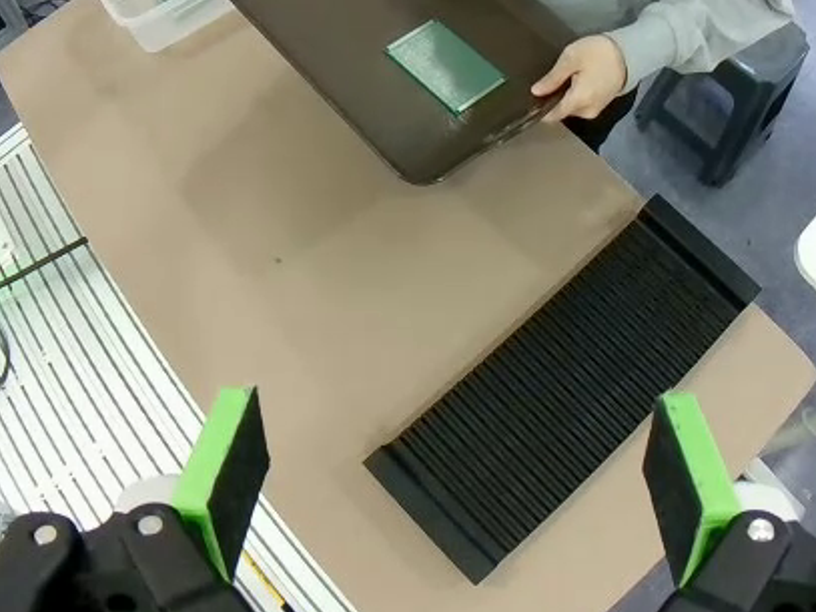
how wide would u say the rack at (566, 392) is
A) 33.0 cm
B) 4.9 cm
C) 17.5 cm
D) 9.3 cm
C
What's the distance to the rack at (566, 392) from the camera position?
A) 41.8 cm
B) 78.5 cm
B
